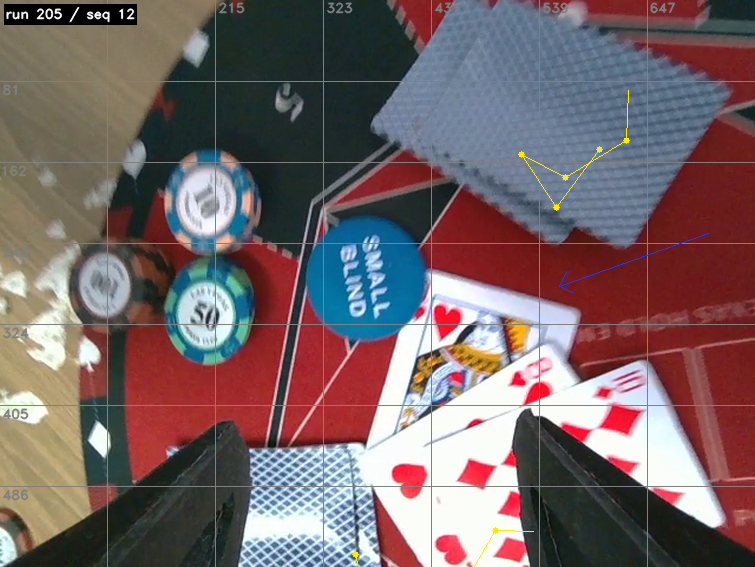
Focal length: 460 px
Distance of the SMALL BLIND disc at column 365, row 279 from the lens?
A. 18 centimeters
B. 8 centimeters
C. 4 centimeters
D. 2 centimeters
A. 18 centimeters
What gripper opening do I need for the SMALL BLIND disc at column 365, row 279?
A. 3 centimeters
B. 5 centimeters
B. 5 centimeters
